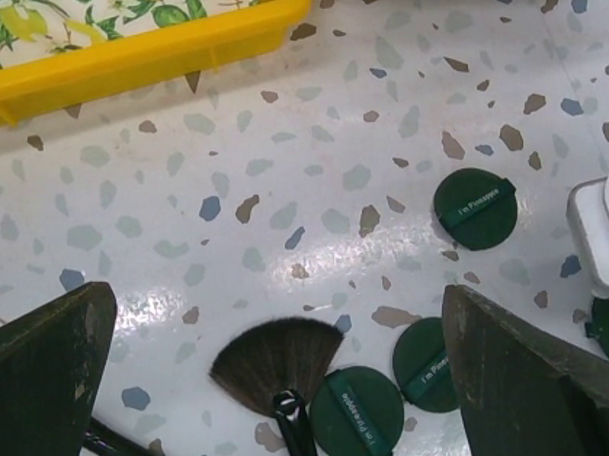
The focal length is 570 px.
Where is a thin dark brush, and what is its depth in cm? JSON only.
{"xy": [278, 356], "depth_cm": 30.9}
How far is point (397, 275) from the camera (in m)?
0.34
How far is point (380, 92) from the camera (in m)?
0.37
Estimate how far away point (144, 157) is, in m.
0.35
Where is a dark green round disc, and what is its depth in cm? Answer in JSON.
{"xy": [420, 346], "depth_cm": 32.3}
